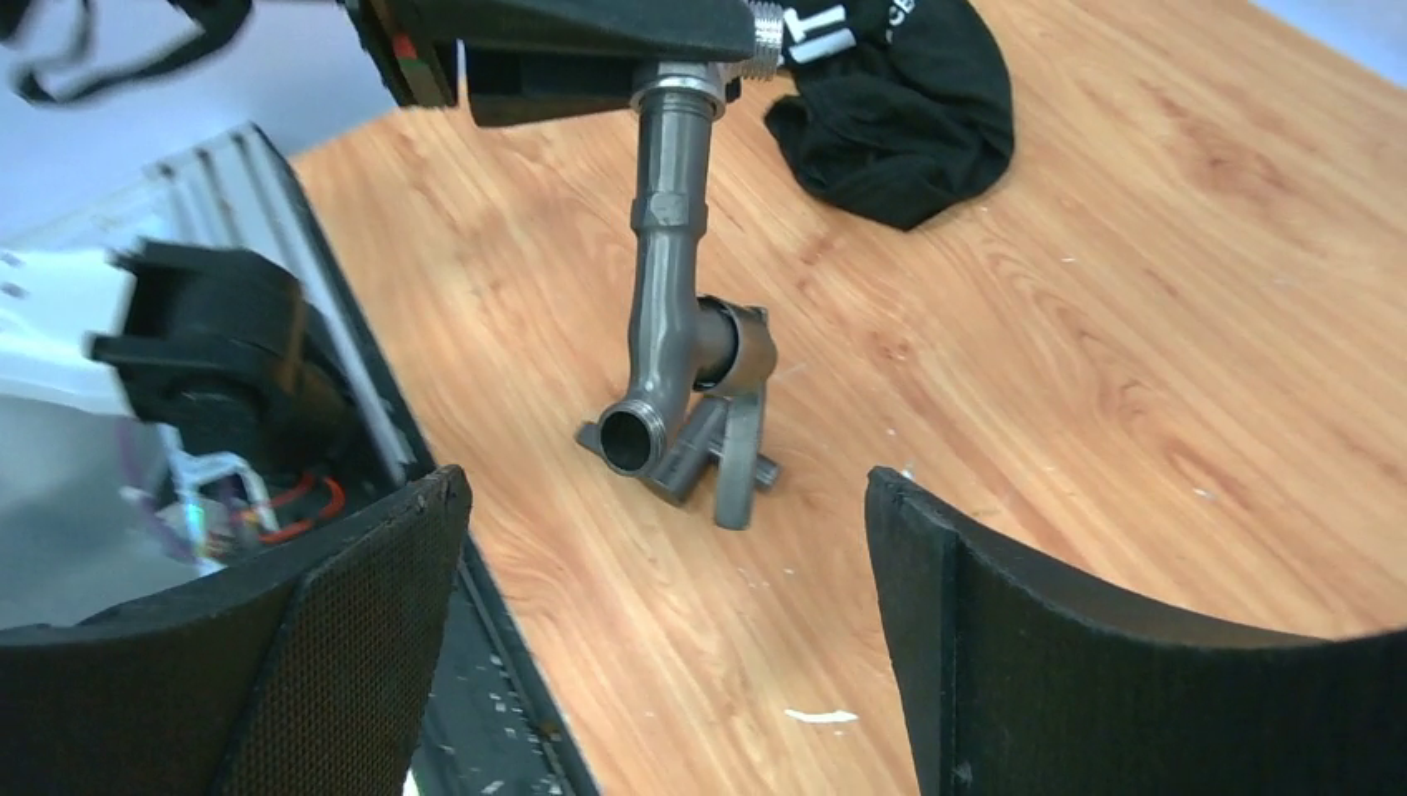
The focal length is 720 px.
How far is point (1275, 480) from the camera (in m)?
0.386
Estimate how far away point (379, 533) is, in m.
0.108
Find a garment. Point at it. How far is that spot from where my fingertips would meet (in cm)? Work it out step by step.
Where the fingertips would meet: at (668, 487), depth ~ 14.9 cm
Garment: at (896, 128), depth ~ 49.7 cm
Forward = object depth - fingertip depth = 49.7 - 14.9 = 34.8 cm
Right of the fingertips ~ 14.6 cm
Down from the fingertips ~ -20.5 cm
Distance = sqrt(forward**2 + right**2 + down**2) = sqrt(34.8**2 + 14.6**2 + (-20.5)**2) = 42.9 cm
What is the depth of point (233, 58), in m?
0.543
